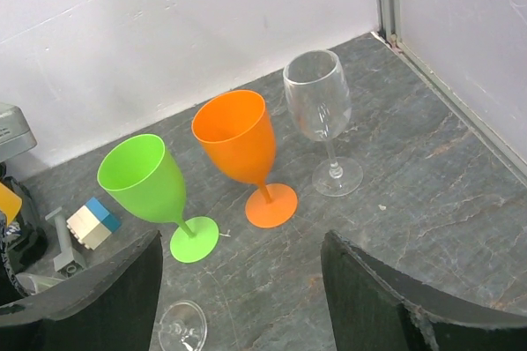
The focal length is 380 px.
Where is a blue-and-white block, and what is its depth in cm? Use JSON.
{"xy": [92, 223], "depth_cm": 58.4}
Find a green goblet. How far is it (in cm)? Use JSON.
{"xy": [142, 188], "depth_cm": 39.4}
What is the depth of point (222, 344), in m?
0.428
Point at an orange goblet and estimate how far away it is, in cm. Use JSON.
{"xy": [233, 145], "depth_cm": 38.7}
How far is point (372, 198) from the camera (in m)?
0.478
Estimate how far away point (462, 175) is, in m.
0.456
